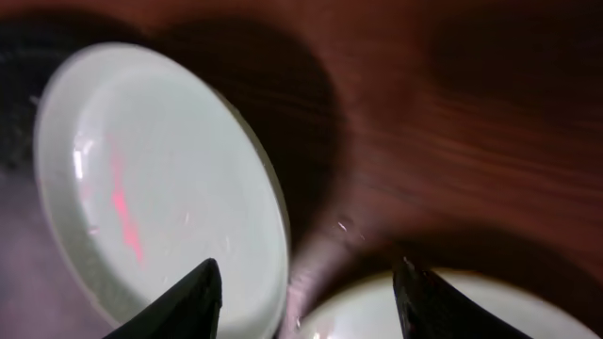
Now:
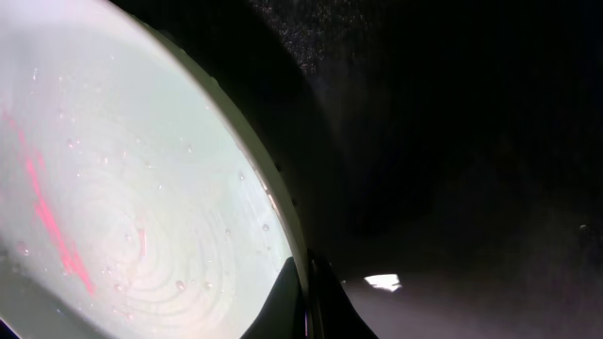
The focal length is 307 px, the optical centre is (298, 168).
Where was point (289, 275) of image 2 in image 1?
on the gripper
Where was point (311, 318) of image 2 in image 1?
on the gripper
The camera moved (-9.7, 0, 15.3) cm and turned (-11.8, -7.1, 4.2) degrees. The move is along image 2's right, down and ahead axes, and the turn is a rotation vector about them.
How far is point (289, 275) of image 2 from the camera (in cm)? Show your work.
Same point in image 1: it moves with the camera, so can't triangulate
Depth ≈ 7.9 cm
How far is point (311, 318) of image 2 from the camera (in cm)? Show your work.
Same point in image 1: it moves with the camera, so can't triangulate
Depth ≈ 6.4 cm
